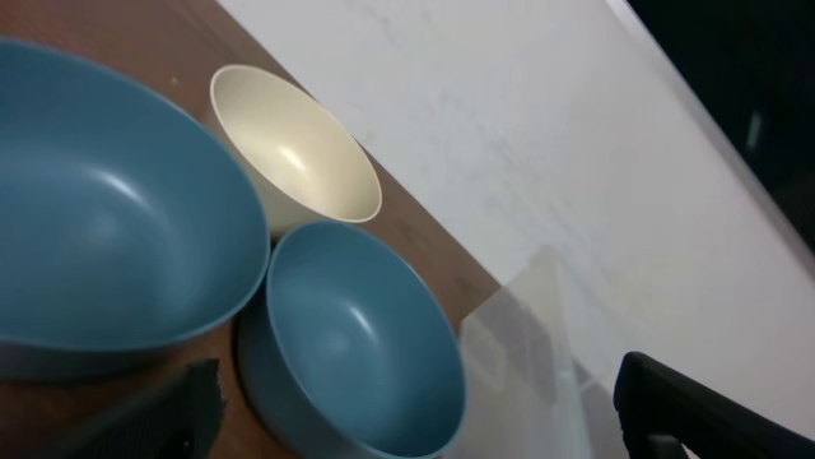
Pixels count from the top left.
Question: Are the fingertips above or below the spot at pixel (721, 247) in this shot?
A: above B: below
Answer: B

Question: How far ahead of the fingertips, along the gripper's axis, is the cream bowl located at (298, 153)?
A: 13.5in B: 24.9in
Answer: A

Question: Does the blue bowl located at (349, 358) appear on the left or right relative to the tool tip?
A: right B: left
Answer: B

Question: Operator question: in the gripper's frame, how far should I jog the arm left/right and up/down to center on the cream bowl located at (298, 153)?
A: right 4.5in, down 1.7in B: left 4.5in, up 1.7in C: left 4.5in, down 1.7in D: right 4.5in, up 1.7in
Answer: C

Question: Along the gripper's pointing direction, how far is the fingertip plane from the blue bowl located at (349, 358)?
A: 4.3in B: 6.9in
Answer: B

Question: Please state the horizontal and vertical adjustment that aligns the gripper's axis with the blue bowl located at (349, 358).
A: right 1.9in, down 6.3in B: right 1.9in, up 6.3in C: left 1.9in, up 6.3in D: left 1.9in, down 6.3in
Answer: D

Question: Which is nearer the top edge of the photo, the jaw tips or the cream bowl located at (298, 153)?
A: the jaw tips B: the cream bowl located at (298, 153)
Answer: B

